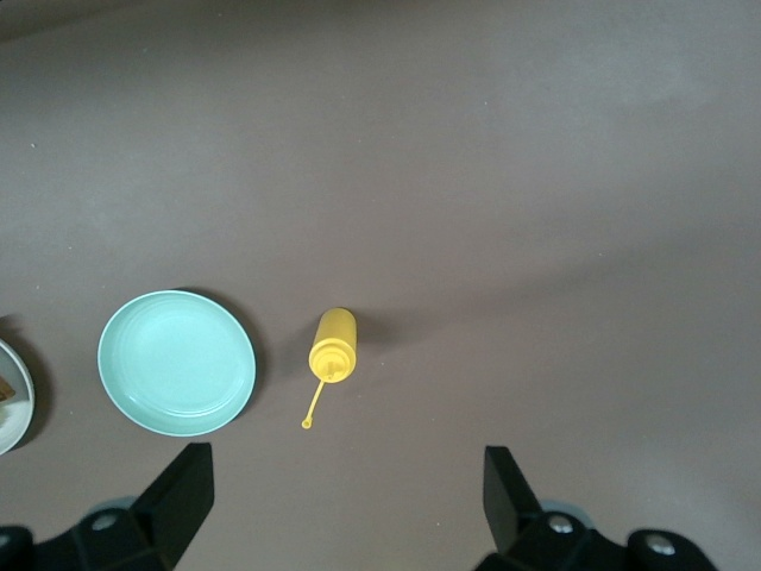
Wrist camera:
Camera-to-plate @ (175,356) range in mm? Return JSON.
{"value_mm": 602}
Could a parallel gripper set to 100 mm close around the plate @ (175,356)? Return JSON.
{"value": false}
